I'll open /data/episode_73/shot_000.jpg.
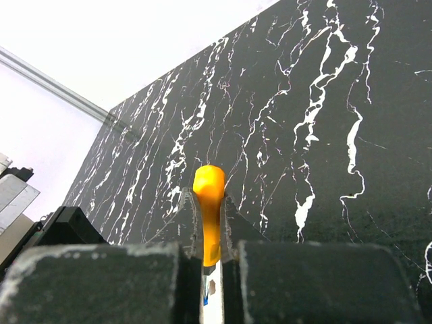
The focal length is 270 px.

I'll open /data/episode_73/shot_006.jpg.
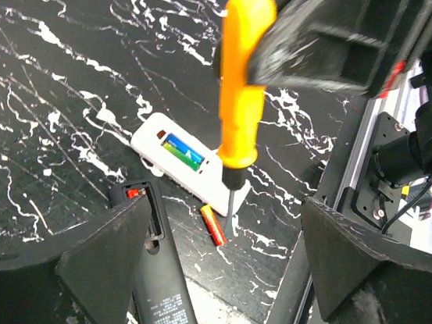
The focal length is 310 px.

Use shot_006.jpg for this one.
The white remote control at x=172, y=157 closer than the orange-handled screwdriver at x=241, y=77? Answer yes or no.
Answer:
No
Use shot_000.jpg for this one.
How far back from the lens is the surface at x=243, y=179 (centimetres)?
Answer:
The surface at x=243, y=179 sits about 27.6 cm away.
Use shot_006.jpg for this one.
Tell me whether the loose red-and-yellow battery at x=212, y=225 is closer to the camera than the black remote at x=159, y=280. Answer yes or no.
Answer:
No
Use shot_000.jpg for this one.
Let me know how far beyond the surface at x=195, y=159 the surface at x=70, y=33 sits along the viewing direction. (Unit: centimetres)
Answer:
Roughly 22.1 cm farther from the camera.
